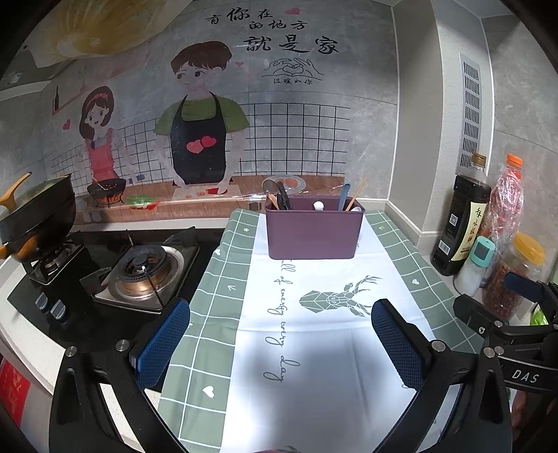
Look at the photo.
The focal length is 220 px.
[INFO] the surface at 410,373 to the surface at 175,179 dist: 652 mm.
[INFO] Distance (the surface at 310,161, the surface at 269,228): 250 mm.
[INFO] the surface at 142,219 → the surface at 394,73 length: 887 mm.
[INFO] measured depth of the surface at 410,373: 60 mm.
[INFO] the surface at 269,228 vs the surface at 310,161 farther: The surface at 310,161.
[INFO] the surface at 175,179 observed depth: 559 mm.
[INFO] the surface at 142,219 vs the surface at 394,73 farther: The surface at 142,219.
